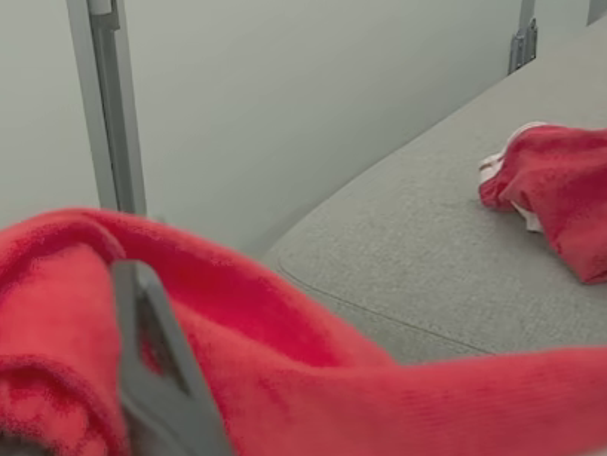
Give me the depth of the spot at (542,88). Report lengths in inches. approximately 32.4 inches
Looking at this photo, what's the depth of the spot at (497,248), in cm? approximately 53.5 centimeters
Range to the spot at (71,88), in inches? approximately 27.3 inches
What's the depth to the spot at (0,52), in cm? approximately 61.3 centimeters
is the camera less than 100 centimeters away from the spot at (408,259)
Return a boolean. true
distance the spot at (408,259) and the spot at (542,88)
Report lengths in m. approximately 0.364 meters
